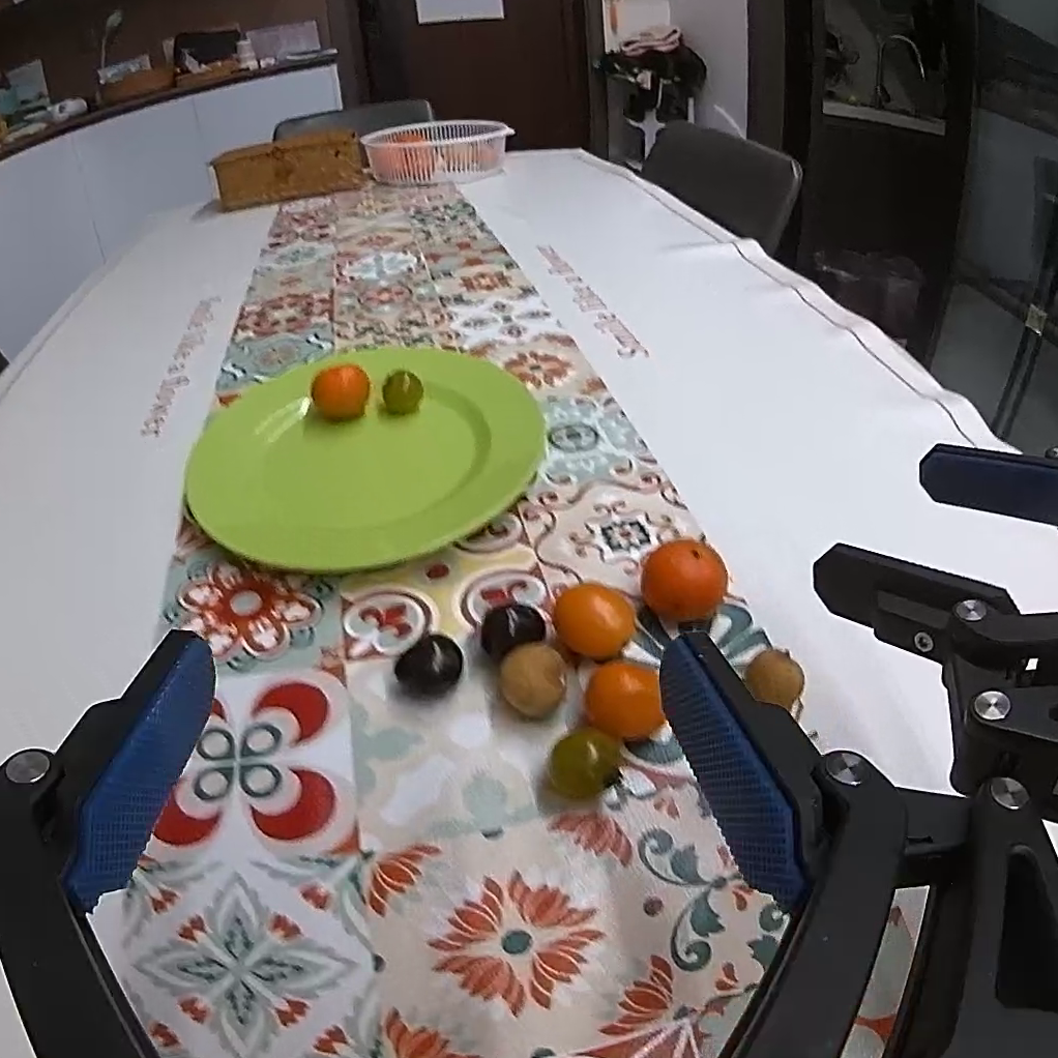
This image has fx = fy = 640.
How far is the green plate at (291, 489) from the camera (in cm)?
38.1
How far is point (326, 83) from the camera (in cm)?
170.5
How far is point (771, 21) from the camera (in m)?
1.367
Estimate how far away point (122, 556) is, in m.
0.348
